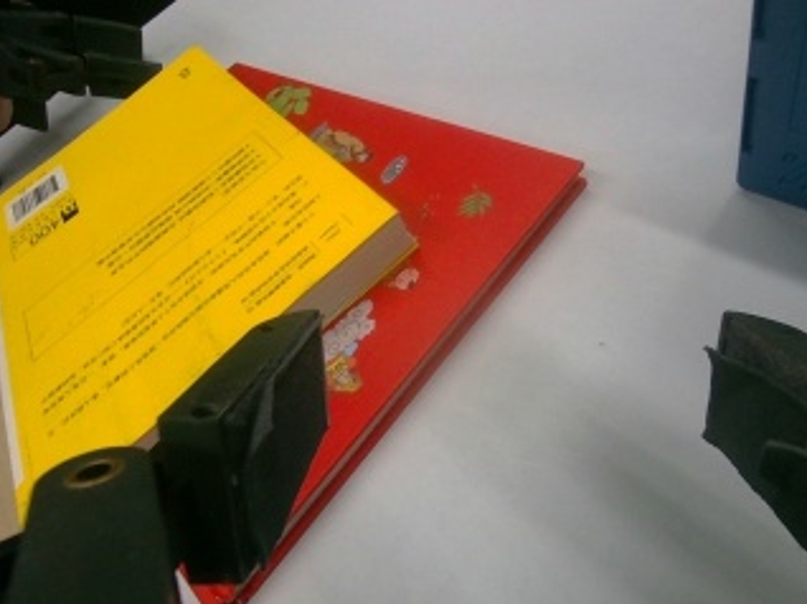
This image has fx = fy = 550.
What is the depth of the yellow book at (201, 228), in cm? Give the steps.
True span ≈ 14.3 cm
Edge pixels: (3, 382), (312, 143)
Apparent span = √((312 - 3)² + (382 - 143)²) = 391 px
Depth = focal length · true span / apparent span = 550 · 14.3 / 391 = 20.1 cm
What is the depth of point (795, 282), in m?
0.152
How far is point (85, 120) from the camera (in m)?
0.379
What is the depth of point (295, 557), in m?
0.154
